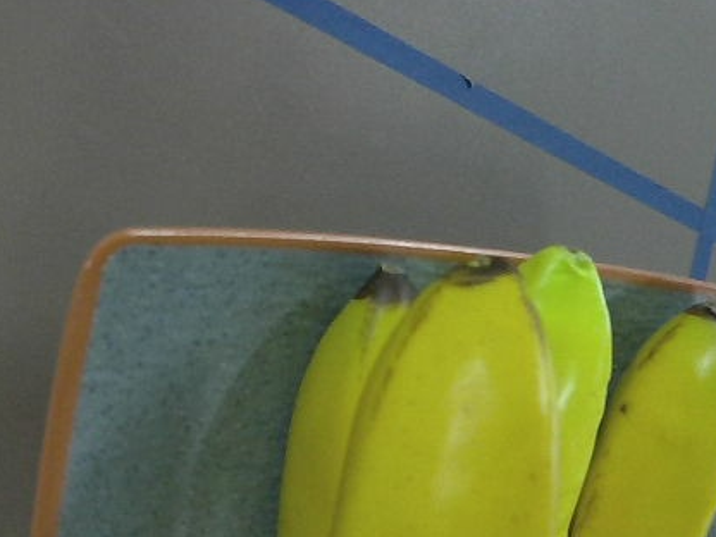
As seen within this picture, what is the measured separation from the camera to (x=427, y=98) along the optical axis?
0.264 meters

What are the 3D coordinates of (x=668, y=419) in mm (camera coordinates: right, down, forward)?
(81, 39, 209)

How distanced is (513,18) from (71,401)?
20.4cm

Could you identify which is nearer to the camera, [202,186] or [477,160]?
[202,186]

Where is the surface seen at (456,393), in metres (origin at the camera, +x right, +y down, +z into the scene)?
(0.017, 0.022, 0.139)

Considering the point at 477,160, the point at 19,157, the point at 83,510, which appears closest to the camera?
the point at 83,510

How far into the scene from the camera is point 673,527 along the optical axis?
0.205 meters

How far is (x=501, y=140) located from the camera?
0.920ft

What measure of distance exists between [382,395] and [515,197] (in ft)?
0.510

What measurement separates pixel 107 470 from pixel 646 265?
9.09 inches

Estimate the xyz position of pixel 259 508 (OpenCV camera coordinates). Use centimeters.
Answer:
(-2.3, 5.7, 18.9)

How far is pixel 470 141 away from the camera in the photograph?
274mm

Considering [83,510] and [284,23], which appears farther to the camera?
[284,23]

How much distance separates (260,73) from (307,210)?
0.043m

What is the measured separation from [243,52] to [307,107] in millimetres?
25

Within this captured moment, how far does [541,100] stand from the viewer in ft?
0.949

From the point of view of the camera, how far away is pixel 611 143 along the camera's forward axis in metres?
0.307

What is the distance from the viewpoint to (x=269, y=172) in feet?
0.777

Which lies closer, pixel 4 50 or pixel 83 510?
pixel 83 510

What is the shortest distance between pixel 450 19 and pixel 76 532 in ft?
0.639

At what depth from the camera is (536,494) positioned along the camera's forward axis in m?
0.138

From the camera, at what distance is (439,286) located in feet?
0.510

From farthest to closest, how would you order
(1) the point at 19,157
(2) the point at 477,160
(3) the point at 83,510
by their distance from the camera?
(2) the point at 477,160
(1) the point at 19,157
(3) the point at 83,510
